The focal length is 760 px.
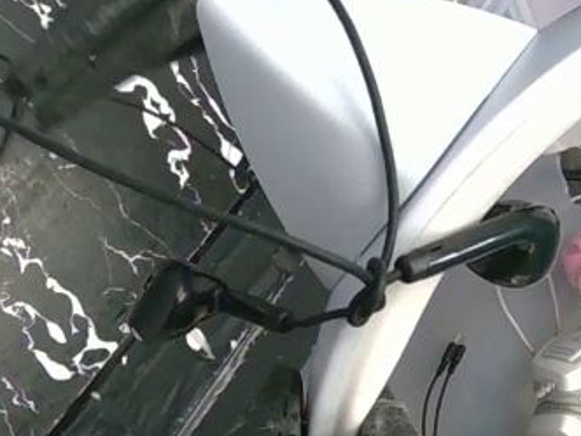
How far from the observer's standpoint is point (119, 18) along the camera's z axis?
0.143 meters

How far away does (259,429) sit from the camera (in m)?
0.100

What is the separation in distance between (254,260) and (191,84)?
12.3 centimetres

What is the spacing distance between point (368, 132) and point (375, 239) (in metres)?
0.015

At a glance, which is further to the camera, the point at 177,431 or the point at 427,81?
the point at 177,431

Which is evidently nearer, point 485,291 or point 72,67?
point 72,67

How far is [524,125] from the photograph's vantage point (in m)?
0.099

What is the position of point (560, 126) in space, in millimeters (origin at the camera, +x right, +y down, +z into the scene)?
(36, -12, 100)

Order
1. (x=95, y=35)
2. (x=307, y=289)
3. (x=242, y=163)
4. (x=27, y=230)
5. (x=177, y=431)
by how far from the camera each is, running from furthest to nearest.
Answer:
(x=307, y=289) > (x=242, y=163) > (x=177, y=431) > (x=27, y=230) > (x=95, y=35)

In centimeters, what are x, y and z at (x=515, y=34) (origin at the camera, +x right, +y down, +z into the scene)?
(3.1, -2.5, 10.4)

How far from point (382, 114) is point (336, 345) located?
33 mm

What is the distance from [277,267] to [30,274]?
179mm

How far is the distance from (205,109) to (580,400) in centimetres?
49.9

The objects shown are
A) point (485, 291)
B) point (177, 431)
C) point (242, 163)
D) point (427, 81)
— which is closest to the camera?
point (427, 81)

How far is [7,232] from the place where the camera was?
0.407m

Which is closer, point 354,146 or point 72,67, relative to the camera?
point 354,146

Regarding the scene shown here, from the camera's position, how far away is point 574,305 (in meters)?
0.839

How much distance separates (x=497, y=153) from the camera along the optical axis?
0.100 m

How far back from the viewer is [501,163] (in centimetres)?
10.1

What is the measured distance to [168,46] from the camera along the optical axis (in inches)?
5.76

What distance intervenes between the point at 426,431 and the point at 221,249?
266mm

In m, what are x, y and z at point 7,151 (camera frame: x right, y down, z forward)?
(-0.147, -0.034, 0.409)

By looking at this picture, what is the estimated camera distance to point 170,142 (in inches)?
18.87
